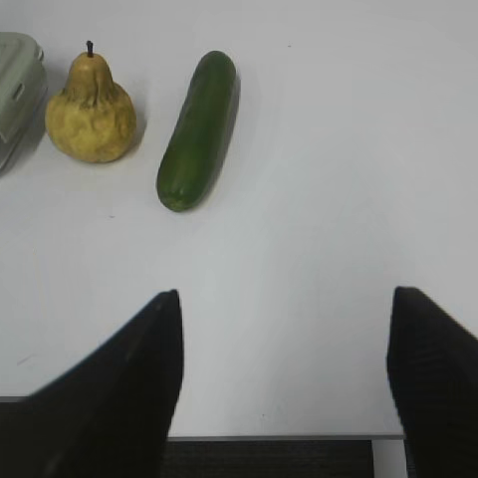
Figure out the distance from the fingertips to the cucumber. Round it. The fingertips are 0.31 meters from the cucumber.
